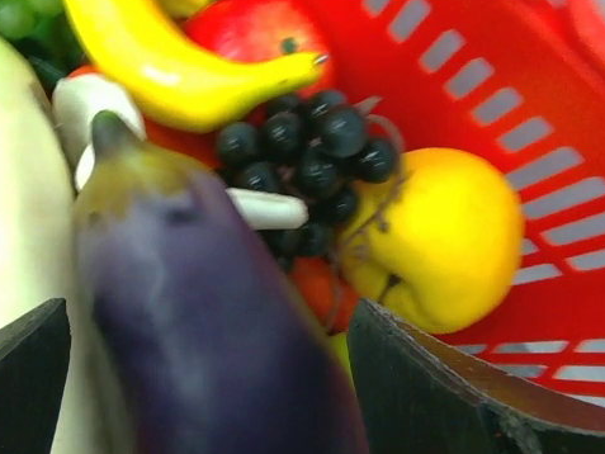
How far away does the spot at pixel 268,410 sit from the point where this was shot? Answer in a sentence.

I'd say 133 millimetres.

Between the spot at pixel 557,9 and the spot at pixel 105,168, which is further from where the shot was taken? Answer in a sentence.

The farther one is the spot at pixel 557,9.

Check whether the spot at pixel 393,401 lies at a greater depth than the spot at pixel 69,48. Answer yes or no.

No.

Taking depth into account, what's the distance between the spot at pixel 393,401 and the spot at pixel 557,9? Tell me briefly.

Best guess: 149 millimetres.

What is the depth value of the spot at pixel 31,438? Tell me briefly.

Roughly 107 millimetres.

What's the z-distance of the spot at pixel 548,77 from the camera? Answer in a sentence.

Its depth is about 210 millimetres.

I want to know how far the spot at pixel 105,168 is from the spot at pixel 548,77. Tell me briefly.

Around 158 millimetres, point to point.

